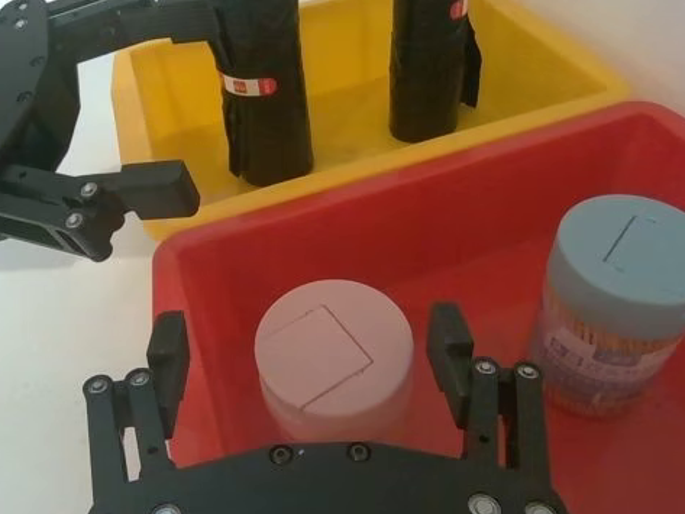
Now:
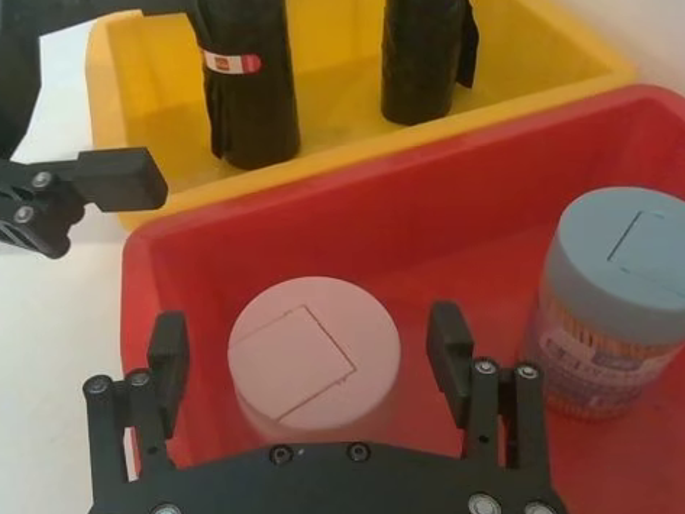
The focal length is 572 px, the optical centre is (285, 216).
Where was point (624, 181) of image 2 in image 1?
[623, 192]
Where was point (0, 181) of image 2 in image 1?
[51, 192]
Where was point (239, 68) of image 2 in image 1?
[256, 91]
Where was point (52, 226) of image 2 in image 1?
[99, 232]
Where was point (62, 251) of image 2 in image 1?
[106, 255]
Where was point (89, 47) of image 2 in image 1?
[114, 73]
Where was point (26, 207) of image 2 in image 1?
[77, 214]
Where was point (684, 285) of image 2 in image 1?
[674, 283]
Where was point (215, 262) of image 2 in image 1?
[237, 271]
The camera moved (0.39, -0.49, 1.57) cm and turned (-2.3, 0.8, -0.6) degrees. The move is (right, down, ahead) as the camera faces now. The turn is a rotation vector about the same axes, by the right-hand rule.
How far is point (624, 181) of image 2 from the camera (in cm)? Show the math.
Same point in image 1: (623, 192)
Lens distortion: small
Corrected for the turn = (623, 192) rotated by (2.3, -0.8, 0.6) degrees = (613, 173)
Parallax in x = 613 - 624 = -11 px
Pixels from centre = 613 - 285 = 328 px
Depth = (focal length * move right - pixels from centre * move ahead) / parallax = (572 * 0.39 - 328 * 1.57) / (-11) = (223.08 - 514.96) / (-11) = -291.88 / (-11) = 26.5 cm
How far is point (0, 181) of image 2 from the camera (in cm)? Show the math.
Same point in image 1: (51, 192)
Lens distortion: small
Corrected for the turn = (51, 192) rotated by (2.3, -0.8, 0.6) degrees = (41, 166)
Parallax in x = 41 - 0 = 41 px
Pixels from centre = 41 - 285 = -244 px
Depth = (focal length * move right - pixels from centre * move ahead) / parallax = (572 * 0.39 - (-244) * 1.57) / 41 = (223.08 - (-383.08)) / 41 = 606.16 / 41 = 14.8 cm
